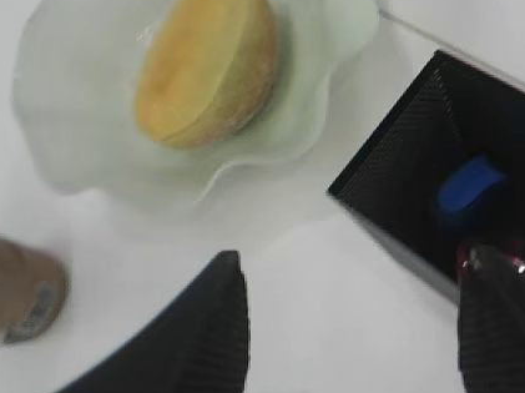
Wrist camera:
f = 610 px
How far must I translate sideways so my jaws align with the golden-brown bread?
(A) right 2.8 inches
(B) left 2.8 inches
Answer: B
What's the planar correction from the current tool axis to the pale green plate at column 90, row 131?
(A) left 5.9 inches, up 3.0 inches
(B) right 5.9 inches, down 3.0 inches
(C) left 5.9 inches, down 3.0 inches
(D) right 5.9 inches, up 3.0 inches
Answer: C
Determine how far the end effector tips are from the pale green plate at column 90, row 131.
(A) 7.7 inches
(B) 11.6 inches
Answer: B
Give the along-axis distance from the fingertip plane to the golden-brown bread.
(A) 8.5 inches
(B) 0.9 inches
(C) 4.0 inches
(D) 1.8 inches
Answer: A
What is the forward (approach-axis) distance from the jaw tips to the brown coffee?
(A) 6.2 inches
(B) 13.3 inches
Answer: A
